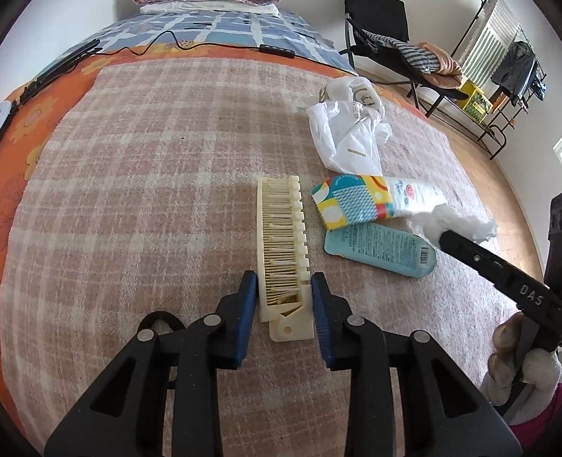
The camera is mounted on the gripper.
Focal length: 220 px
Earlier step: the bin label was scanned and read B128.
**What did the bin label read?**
B128

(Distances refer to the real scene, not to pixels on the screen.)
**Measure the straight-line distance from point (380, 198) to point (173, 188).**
0.154 metres

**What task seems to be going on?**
Picking up items from a table

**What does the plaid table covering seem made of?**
It seems to be made of woven fabric.

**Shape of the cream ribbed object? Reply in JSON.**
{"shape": "long rectangle"}

